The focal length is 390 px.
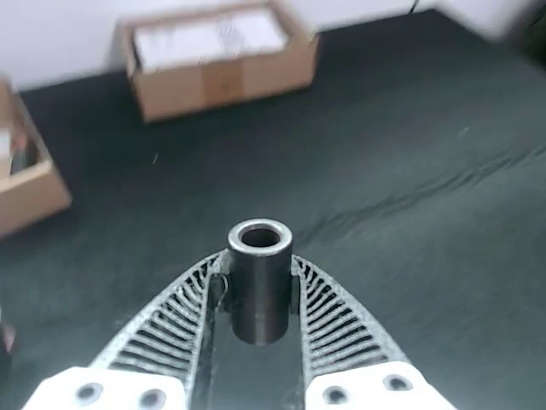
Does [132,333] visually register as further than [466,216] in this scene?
No

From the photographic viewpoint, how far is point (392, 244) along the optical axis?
35.5 cm

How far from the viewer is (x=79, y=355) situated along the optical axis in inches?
11.78

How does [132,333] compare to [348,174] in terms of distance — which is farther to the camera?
[348,174]

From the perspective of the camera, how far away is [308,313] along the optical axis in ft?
0.345

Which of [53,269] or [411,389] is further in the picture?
[53,269]

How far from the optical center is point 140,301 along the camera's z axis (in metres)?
0.327

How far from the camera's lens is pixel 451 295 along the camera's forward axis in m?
0.318

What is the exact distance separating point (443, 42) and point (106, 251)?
560 mm

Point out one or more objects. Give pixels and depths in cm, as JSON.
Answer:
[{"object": "dark sleeve", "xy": [258, 290], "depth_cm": 12.2}]

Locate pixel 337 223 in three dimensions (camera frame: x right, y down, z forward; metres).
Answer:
(0.064, 0.022, 0.371)

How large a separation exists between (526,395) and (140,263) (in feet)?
1.036

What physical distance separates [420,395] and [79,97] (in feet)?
1.796

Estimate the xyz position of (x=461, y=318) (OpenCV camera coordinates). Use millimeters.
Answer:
(150, 93, 306)

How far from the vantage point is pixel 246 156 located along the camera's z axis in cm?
43.3

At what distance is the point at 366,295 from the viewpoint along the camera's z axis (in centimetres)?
32.4

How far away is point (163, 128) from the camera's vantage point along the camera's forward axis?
47.2 centimetres

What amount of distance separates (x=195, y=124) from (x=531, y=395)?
41.1 centimetres
